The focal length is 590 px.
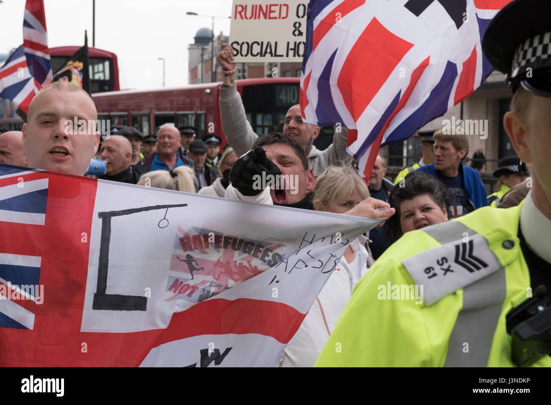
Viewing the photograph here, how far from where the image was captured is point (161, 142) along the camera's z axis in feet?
26.1

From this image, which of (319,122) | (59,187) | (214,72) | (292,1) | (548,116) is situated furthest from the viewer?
(214,72)

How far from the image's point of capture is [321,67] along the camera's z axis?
158 inches

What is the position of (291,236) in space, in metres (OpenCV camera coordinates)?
(0.07, 0.15, 2.61)

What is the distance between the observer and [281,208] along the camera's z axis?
259cm

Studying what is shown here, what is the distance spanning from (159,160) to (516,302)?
7207 mm

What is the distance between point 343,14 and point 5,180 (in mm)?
2473

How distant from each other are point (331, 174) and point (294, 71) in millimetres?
37845

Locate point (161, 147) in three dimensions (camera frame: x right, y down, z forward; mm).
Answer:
(-1534, -740, 7941)

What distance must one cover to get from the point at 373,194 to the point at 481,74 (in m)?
2.14

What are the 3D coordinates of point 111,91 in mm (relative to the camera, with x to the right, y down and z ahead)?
(-4990, -3383, 18016)

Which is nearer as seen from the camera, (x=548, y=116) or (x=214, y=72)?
(x=548, y=116)

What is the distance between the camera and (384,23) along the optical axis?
153 inches

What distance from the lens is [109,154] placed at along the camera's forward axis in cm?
577

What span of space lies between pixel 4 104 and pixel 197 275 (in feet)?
70.5

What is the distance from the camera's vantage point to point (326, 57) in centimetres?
399

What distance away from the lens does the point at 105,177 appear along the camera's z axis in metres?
5.90

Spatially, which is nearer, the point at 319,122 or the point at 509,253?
the point at 509,253

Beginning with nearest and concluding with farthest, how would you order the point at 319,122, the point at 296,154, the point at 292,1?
the point at 296,154 < the point at 319,122 < the point at 292,1

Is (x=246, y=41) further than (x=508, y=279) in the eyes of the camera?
Yes

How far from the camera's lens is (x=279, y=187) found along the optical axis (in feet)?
10.4

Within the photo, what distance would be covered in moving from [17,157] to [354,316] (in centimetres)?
376
